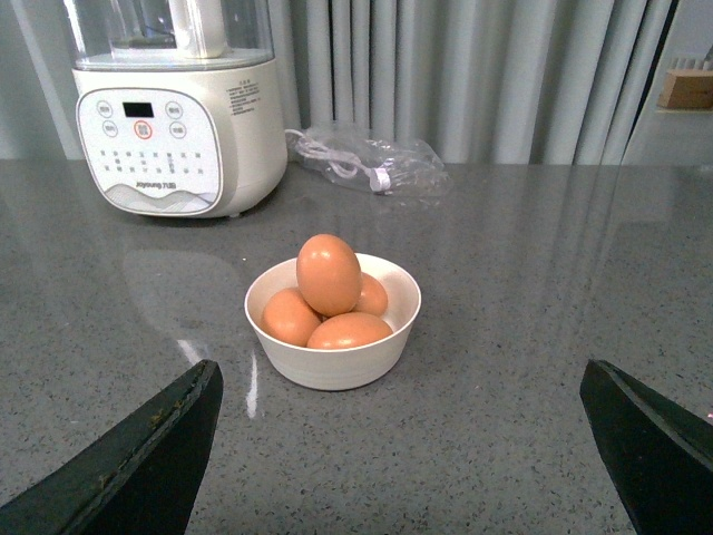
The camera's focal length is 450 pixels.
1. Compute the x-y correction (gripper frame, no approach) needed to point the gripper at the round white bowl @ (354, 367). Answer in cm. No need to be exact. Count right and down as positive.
(-1, 12)
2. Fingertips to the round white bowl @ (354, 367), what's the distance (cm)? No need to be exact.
18
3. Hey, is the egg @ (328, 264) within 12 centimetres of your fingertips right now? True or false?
False.
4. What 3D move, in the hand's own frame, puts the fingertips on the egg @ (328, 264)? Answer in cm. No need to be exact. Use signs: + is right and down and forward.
(-3, 7, 17)
